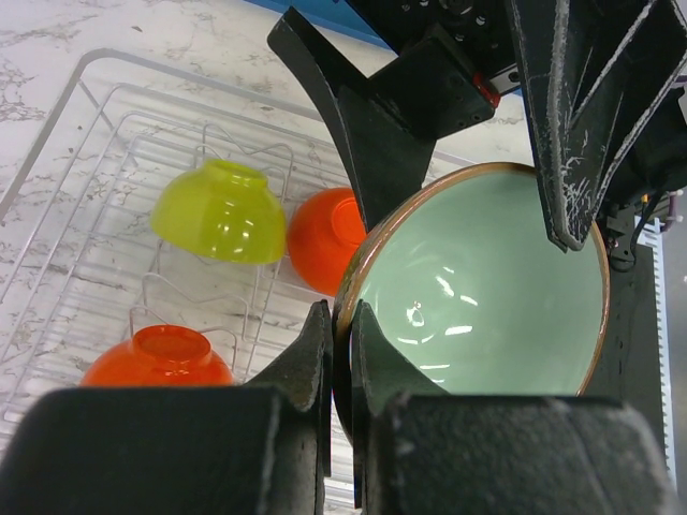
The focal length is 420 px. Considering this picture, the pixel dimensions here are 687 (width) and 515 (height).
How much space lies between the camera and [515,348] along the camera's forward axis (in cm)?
18.1

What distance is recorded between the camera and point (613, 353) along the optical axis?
0.468m

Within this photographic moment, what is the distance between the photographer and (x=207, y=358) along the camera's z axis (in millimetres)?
293

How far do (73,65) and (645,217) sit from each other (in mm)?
698

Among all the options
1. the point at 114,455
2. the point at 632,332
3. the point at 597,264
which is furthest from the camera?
the point at 632,332

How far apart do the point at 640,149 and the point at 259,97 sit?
42.7cm

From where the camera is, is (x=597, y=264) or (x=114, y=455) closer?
(x=114, y=455)

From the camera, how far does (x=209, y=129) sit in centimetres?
45.7

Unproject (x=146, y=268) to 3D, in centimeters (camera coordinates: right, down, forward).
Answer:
(-19.3, 0.9, 39.7)

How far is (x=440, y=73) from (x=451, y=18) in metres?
0.022

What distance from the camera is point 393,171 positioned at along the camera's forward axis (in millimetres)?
206

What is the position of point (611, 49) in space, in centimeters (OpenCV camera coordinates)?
(8.0, -6.4, 12.8)

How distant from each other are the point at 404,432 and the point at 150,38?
0.568 metres

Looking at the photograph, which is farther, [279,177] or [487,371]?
[279,177]

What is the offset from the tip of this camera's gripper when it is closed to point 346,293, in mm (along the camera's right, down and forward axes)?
(1, -9, -29)

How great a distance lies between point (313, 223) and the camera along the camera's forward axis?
37.3 centimetres

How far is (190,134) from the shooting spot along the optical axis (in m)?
0.450

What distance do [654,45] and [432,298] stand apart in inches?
4.57

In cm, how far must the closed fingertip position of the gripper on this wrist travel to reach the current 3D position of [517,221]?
7.6

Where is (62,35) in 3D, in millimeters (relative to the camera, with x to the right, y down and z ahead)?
(-313, -244, 454)

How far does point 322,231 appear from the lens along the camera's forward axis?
0.368 m

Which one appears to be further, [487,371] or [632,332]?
[632,332]

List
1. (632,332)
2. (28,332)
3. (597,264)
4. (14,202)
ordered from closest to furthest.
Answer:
(597,264), (28,332), (14,202), (632,332)

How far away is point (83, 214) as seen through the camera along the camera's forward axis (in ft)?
1.314

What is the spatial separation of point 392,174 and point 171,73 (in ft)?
1.250

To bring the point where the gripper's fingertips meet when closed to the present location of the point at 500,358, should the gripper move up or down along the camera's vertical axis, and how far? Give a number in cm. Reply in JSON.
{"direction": "down", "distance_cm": 2.5}

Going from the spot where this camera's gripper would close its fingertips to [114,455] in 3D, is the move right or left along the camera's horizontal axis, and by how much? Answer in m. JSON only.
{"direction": "left", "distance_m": 0.016}
